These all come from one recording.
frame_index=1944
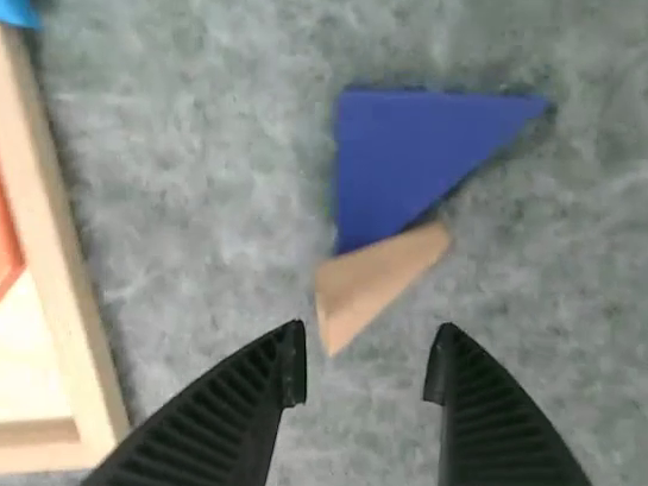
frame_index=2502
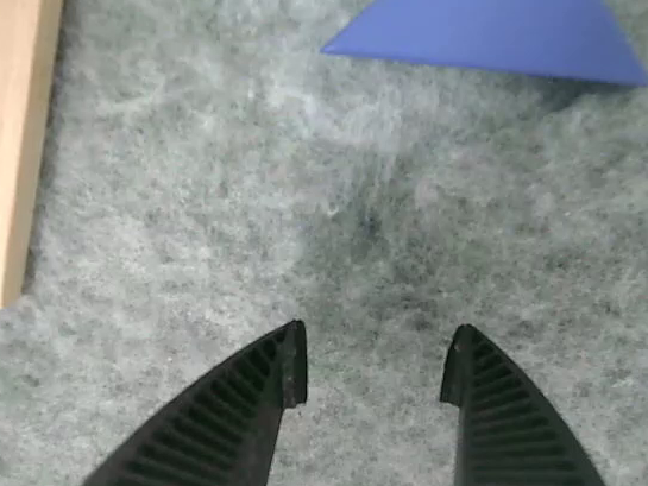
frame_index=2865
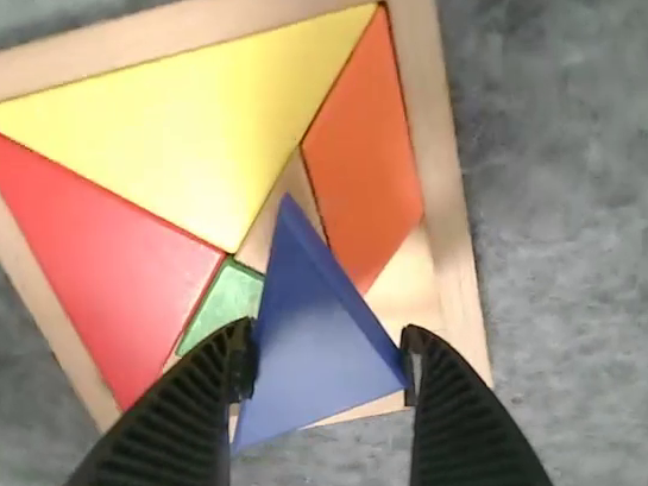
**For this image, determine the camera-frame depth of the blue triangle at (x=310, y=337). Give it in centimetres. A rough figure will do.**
Approximately 12 cm

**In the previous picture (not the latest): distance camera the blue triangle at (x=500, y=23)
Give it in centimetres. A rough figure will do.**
Approximately 10 cm

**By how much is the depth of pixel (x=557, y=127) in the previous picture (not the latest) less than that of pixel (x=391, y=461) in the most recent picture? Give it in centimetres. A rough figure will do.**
7 cm

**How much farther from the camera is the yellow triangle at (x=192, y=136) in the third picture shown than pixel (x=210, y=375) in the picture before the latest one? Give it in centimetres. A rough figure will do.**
3 cm

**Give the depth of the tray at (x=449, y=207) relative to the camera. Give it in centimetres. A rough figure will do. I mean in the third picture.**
Approximately 14 cm

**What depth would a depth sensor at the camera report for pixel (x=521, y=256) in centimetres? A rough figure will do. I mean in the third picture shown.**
Approximately 15 cm

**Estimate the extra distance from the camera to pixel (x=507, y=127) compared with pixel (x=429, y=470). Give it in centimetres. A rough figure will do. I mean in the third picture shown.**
Approximately 5 cm

